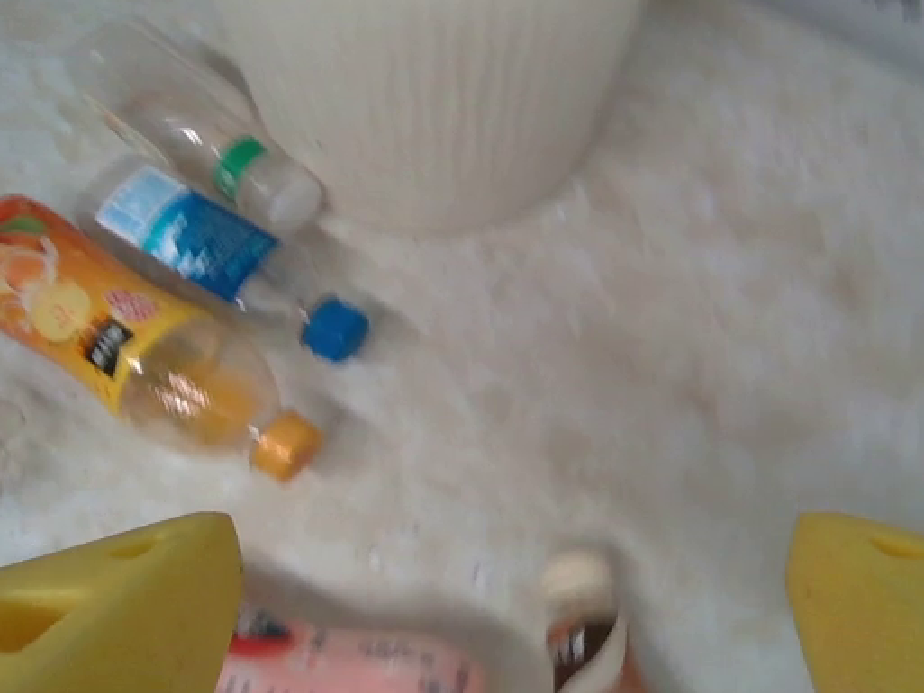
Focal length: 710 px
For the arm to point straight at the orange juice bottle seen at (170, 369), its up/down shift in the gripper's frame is 10.4 centimeters down.
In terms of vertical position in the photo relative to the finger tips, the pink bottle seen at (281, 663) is further down.
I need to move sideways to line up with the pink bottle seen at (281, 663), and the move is 8.7 centimeters left.
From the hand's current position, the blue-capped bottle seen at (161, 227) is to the left.
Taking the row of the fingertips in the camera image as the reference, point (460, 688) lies below it.
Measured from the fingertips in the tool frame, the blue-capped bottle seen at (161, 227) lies 17.4 centimeters left, 5.7 centimeters down and 26.0 centimeters forward.
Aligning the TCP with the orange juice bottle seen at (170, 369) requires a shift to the left.
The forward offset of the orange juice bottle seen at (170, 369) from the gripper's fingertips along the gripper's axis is 20.2 centimeters.
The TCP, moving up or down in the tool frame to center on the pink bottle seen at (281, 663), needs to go 17.4 centimeters down.
